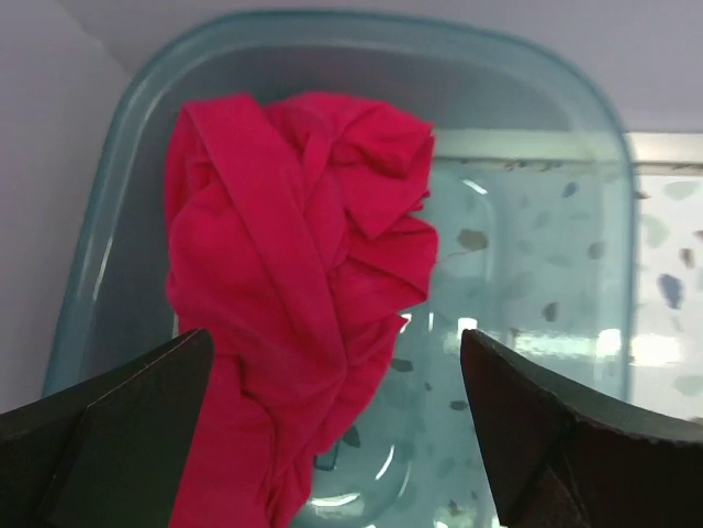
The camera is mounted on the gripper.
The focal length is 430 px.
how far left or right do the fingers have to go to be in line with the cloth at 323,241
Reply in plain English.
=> Looks like 1 centimeter to the left.
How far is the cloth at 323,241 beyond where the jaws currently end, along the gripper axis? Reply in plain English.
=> It's 8 centimeters.
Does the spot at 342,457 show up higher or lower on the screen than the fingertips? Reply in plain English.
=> The spot at 342,457 is lower in the photo.
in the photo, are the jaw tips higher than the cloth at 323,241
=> No.
